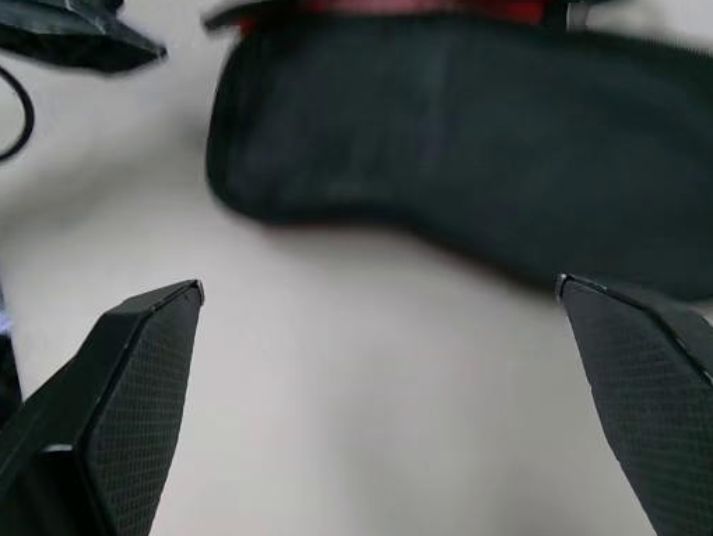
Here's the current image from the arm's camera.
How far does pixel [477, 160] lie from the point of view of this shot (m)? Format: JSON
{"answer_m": 0.254}
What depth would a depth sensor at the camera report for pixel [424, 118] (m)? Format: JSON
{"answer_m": 0.272}
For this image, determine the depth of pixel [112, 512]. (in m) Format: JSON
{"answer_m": 0.063}
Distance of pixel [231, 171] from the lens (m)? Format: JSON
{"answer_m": 0.265}
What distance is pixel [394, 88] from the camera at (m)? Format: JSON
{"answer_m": 0.286}
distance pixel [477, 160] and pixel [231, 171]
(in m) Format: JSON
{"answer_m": 0.117}
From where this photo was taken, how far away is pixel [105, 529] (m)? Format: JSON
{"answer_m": 0.062}
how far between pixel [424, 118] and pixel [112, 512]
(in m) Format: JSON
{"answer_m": 0.241}
